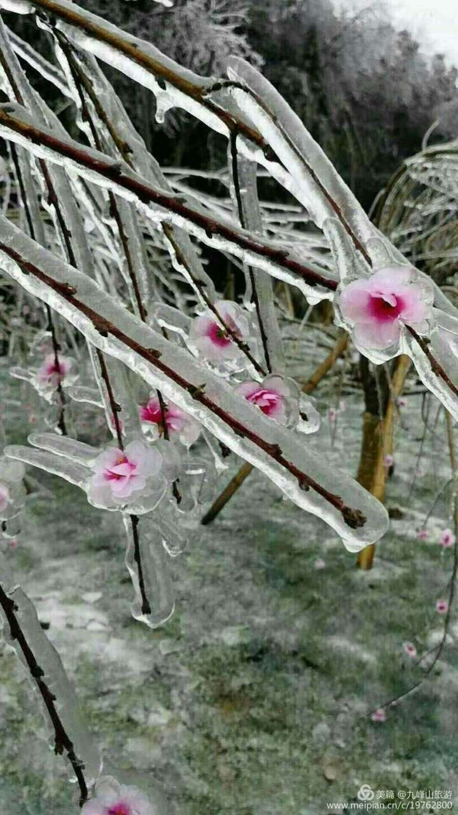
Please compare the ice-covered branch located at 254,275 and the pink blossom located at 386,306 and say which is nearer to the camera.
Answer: The pink blossom
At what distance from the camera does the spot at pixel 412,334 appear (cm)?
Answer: Around 34.3 centimeters
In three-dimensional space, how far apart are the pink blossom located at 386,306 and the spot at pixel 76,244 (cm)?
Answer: Around 19.1 centimeters
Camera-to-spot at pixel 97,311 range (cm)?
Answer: Around 36.2 centimeters
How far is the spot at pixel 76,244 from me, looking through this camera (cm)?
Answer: Around 46.9 centimeters
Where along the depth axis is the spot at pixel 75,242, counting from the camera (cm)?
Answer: Around 46.9 centimeters
